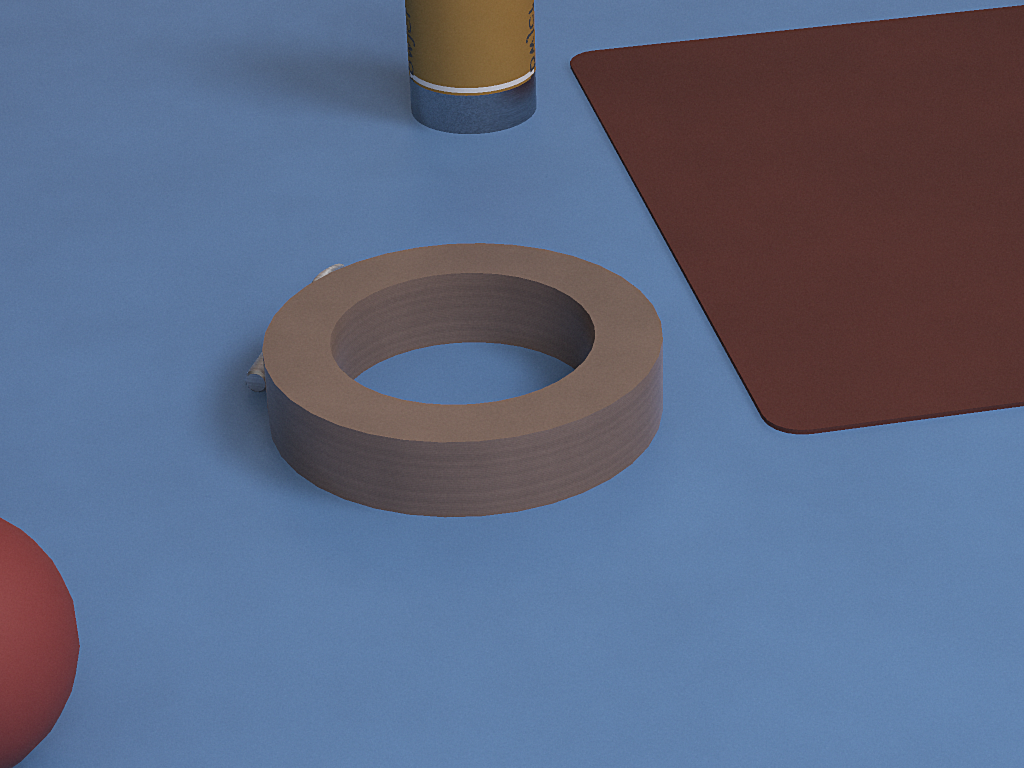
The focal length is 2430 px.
the point at (500, 405) depth estimate	66.1 centimetres.
measured distance the point at (646, 333) to the point at (435, 420)	7.4 centimetres.
distance between the point at (850, 37) and the point at (643, 442)	30.4 centimetres.
depth at the point at (850, 37)	92.9 centimetres.
the point at (399, 288) camera distance	72.4 centimetres.
